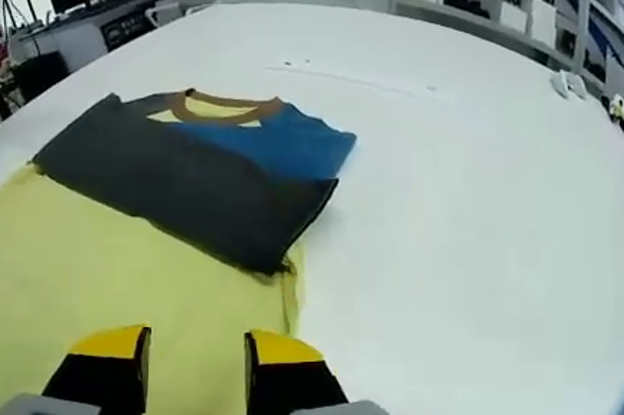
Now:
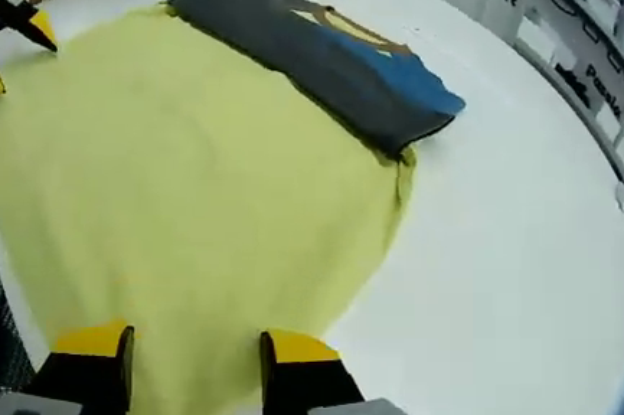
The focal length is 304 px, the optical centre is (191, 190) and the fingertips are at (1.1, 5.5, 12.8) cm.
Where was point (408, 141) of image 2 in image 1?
[288, 245]
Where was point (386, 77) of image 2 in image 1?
[257, 158]
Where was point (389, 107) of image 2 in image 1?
[262, 203]
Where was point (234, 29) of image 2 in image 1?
[94, 175]
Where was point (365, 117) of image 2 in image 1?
[235, 236]
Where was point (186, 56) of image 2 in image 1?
[56, 230]
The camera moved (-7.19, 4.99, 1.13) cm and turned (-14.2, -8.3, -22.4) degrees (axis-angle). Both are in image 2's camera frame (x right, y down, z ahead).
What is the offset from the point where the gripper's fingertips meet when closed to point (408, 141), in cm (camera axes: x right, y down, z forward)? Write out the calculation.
Same point in image 1: (288, 245)
Lens distortion: too large to triangulate
Estimated depth ≈ 16.4 cm
Right of the camera ≈ 14.6 cm
Down from the camera ≈ -3.3 cm
Offset = (right, down, depth) - fingertips = (14.6, -3.3, 16.4) - (1.1, 5.5, 12.8) = (13.5, -8.8, 3.6) cm
Between the fingers? no
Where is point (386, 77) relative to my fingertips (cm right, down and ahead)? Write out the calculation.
Same point in image 1: (257, 158)
Lens distortion: too large to triangulate
Estimated depth ≈ 22.7 cm
Right of the camera ≈ 18.3 cm
Down from the camera ≈ -10.7 cm
Offset = (right, down, depth) - fingertips = (18.3, -10.7, 22.7) - (1.1, 5.5, 12.8) = (17.2, -16.2, 9.9) cm
Between the fingers? no
